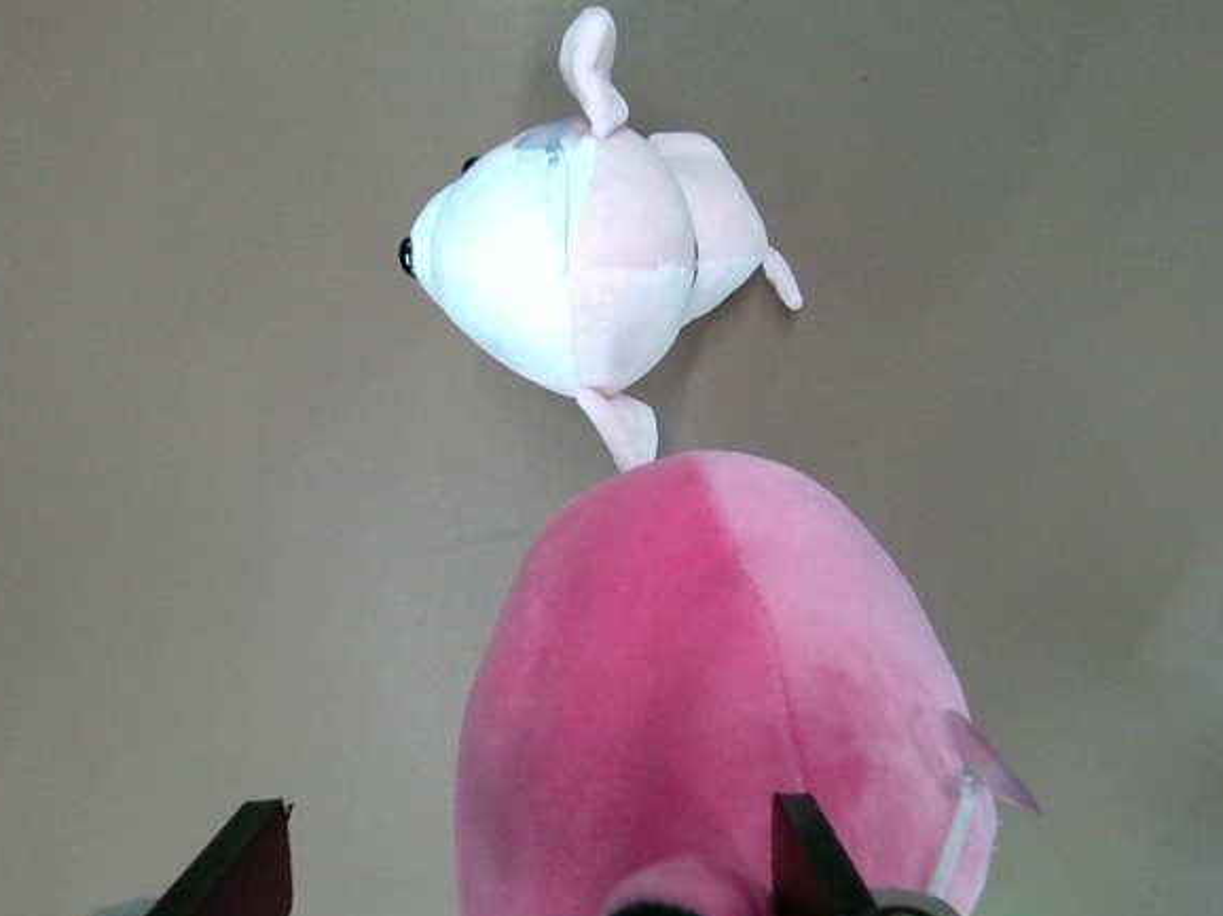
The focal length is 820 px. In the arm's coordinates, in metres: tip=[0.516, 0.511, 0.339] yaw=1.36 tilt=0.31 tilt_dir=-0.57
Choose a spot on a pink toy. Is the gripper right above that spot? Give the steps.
Pink toy: at (587, 237)
Where the gripper would land: (533, 795)
Error right in the image ≈ -0.004 m
Error up in the image ≈ 0.093 m
Image right, in the arm's axes = (cos(yaw), sin(yaw)) = (cos(1.36), sin(1.36)) = (0.209, 0.978)
Image up, in the arm's axes = (-sin(yaw), cos(yaw)) = (-0.978, 0.209)
Move = error right × image right + error up × image up = -0.004 × (0.209, 0.978) + 0.093 × (-0.978, 0.209) = (-0.092, 0.016) m
New position = tip + move = (0.516, 0.511) + (-0.092, 0.016) = (0.424, 0.527) m
Distance to move = √((-0.092)² + 0.016²) = 0.093 m
Lined up (within 0.02 m)? 0.093 ≥ 0.02, so no
